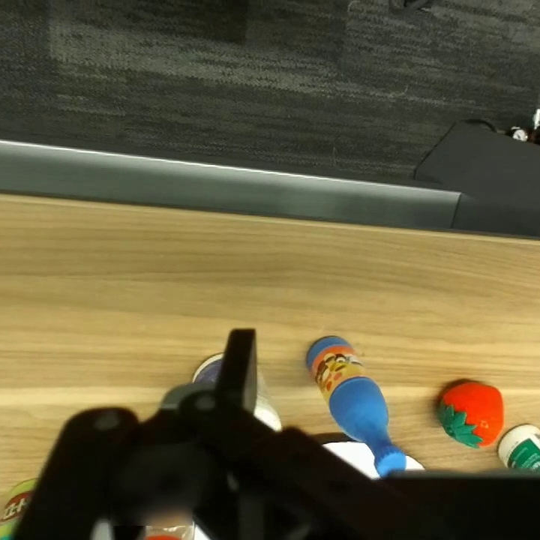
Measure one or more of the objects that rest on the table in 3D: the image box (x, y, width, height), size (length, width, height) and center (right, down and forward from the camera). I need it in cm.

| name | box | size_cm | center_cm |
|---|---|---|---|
| red toy strawberry | [437, 381, 66, 67] | [3.8, 3.5, 4.3] | [14.5, 10.2, 39.6] |

